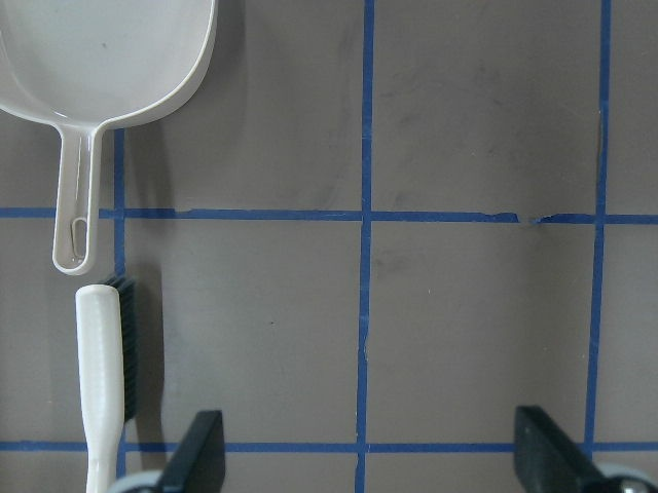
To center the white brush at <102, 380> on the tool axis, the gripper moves 220 millimeters to the left and 88 millimeters down.
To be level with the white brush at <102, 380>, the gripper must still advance 263 millimeters.
